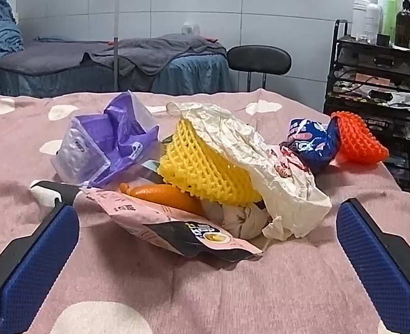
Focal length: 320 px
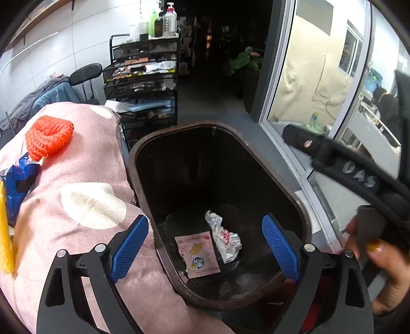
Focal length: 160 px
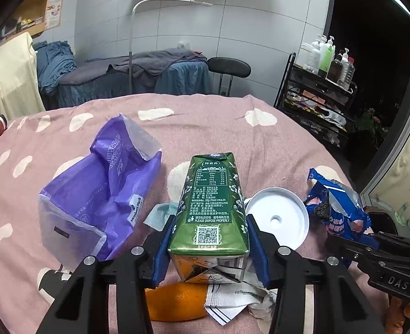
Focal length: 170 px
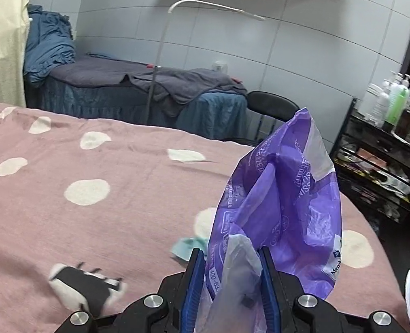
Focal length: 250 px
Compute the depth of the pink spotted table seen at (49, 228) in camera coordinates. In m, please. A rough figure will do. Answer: 0.26
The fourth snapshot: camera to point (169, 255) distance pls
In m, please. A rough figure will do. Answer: 0.26
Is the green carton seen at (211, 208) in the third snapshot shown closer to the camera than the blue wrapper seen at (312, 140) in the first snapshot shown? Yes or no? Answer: yes
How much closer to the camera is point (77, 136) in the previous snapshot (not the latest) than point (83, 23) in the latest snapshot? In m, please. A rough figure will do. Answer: 1.96
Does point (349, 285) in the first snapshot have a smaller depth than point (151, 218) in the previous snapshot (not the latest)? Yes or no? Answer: no
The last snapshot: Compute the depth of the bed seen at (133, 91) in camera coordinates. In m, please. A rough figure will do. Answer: 1.00
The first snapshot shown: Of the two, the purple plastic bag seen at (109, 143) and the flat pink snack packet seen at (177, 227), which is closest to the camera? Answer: flat pink snack packet
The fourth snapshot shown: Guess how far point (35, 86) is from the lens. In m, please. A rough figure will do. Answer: 1.40
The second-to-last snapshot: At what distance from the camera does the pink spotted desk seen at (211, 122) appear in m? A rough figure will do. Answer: 0.28
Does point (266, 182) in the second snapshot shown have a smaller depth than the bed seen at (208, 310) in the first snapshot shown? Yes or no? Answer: no
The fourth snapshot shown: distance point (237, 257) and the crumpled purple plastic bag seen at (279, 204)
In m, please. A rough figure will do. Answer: 0.04
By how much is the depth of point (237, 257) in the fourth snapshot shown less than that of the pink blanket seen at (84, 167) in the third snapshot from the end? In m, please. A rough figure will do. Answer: 0.06
